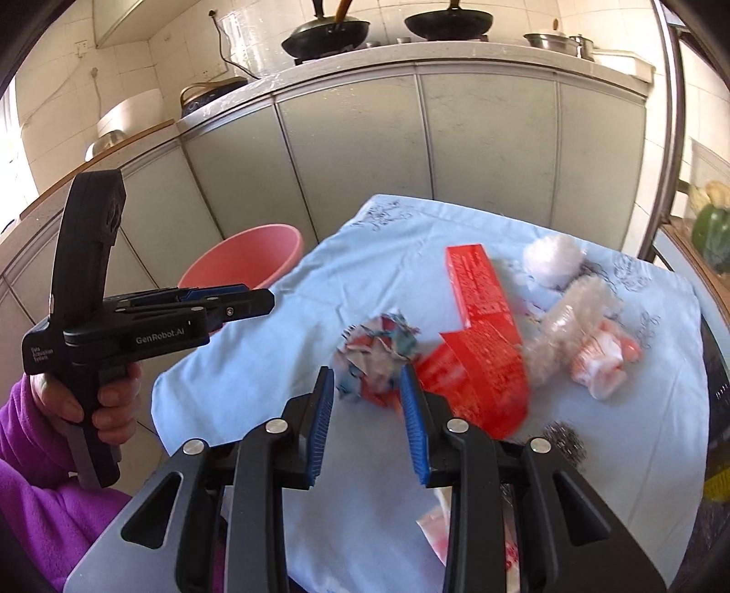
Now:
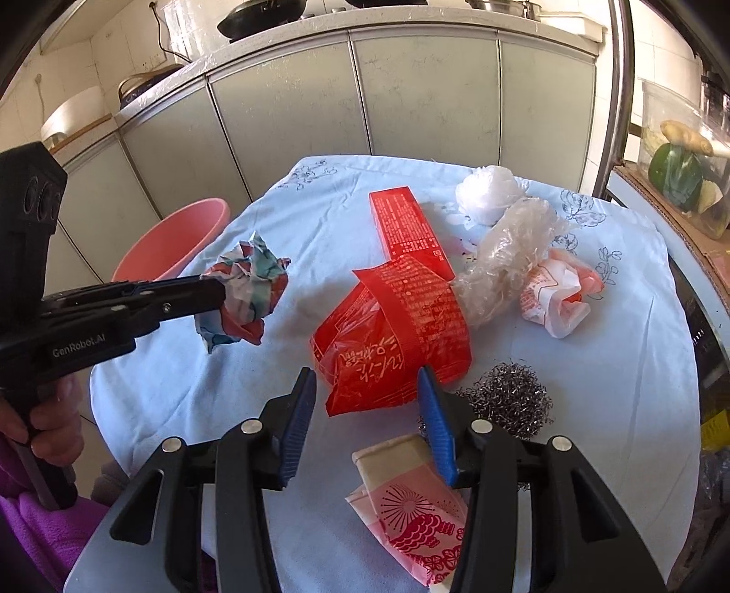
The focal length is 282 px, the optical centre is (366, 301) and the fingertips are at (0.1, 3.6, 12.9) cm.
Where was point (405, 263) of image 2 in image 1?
[484, 329]
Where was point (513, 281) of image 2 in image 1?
[569, 351]
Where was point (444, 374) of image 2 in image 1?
[505, 427]
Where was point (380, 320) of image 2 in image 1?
[464, 383]
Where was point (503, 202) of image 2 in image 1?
[565, 269]
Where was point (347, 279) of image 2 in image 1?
[426, 332]
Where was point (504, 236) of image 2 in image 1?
[567, 311]
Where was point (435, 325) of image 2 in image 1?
[505, 387]
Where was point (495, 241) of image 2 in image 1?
[559, 315]
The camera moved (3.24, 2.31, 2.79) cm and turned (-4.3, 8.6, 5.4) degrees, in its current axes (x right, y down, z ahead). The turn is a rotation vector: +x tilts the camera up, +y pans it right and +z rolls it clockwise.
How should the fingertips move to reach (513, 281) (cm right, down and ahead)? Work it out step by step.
In image 1: (569, 351)
Lens distortion: too large to triangulate
Depth by eye ≈ 15.9 cm
Right of the camera ≈ 9.2 cm
Down from the camera ≈ -1.3 cm
Offset = (right, down, depth) - fingertips = (9.2, -1.3, 15.9) - (0.1, 3.6, 12.9) = (9.1, -4.9, 3.0) cm
Between the fingers? no
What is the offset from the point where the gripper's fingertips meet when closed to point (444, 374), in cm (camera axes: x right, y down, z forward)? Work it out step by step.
In image 1: (505, 427)
Lens distortion: too large to triangulate
Depth by eye ≈ 14.2 cm
Right of the camera ≈ 4.2 cm
Down from the camera ≈ 3.9 cm
Offset = (right, down, depth) - fingertips = (4.2, 3.9, 14.2) - (0.1, 3.6, 12.9) = (4.1, 0.3, 1.3) cm
Between the fingers? maybe
